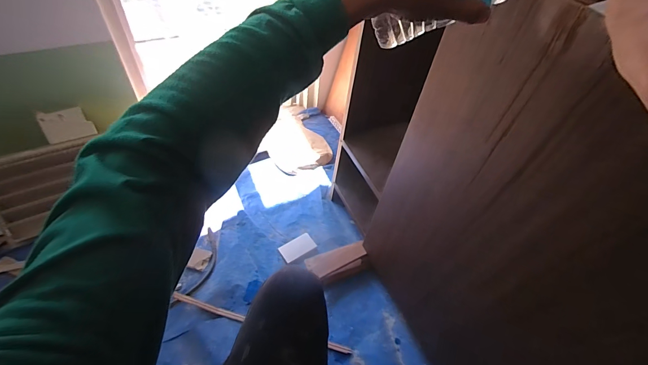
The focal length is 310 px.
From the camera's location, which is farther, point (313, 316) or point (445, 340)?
point (445, 340)

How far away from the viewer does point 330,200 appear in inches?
50.51

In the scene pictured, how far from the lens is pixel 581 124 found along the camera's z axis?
38.0 centimetres

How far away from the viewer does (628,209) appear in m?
0.37

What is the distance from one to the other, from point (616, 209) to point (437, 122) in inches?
11.47

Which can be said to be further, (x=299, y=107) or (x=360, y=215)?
(x=299, y=107)

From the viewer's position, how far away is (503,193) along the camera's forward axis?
1.639ft

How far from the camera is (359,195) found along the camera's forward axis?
3.660 ft

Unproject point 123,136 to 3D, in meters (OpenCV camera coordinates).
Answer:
(-0.156, -0.036, 0.245)

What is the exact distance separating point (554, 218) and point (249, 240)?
913 mm

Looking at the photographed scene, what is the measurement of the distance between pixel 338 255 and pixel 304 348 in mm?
542

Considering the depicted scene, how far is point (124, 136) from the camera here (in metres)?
0.24

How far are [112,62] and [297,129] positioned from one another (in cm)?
87.9

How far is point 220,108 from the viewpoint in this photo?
0.26 metres

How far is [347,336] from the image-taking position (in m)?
0.93

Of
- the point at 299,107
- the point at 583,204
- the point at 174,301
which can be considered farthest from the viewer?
the point at 299,107

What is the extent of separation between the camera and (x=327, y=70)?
5.113 feet

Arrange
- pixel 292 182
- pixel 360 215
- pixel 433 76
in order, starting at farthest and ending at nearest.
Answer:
1. pixel 292 182
2. pixel 360 215
3. pixel 433 76

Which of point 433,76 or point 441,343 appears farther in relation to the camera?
point 441,343

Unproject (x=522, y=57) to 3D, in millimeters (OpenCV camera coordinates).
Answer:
(263, -165, 416)

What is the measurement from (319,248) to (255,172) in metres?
0.44

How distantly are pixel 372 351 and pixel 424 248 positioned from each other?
373mm

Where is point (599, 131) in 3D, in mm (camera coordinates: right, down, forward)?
(321, -60, 366)
